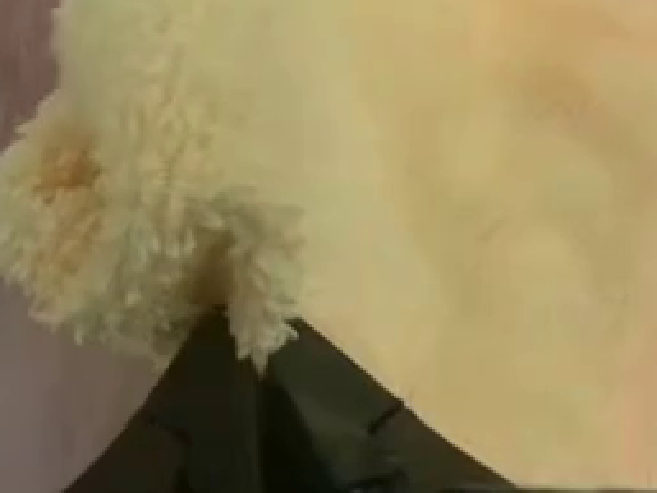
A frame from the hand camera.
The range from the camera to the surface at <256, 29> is 12.3 centimetres.
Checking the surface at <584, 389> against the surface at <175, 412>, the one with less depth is the surface at <175, 412>.
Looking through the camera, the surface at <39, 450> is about 13.6 centimetres away.
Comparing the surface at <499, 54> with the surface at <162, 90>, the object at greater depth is the surface at <499, 54>.
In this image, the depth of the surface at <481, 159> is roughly 16.5 centimetres.
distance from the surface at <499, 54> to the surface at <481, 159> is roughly 2.3 centimetres
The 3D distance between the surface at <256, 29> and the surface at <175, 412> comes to 6.8 centimetres.
